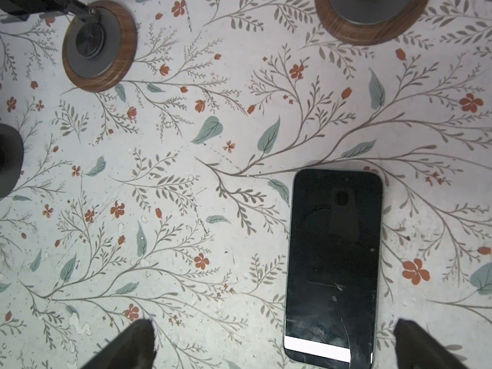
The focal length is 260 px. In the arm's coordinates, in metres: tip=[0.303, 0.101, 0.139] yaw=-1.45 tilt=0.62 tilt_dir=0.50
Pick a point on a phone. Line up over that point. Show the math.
Phone: at (336, 203)
Where the gripper would land: (311, 269)
Offset right in the picture ≈ 0.022 m
Offset up in the picture ≈ 0.049 m
Picture right, in the arm's axes = (cos(yaw), sin(yaw)) = (cos(-1.45), sin(-1.45)) = (0.121, -0.993)
Picture up, in the arm's axes = (-sin(yaw), cos(yaw)) = (0.993, 0.121)
Move = offset right × picture right + offset up × picture up = 0.022 × (0.121, -0.993) + 0.049 × (0.993, 0.121) = (0.051, -0.016) m
New position = tip + move = (0.303, 0.101) + (0.051, -0.016) = (0.354, 0.085) m
Length of the move = √(0.051² + (-0.016)²) = 0.053 m
Lined up to begin with (within 0.02 m)? 0.053 ≥ 0.02, so no
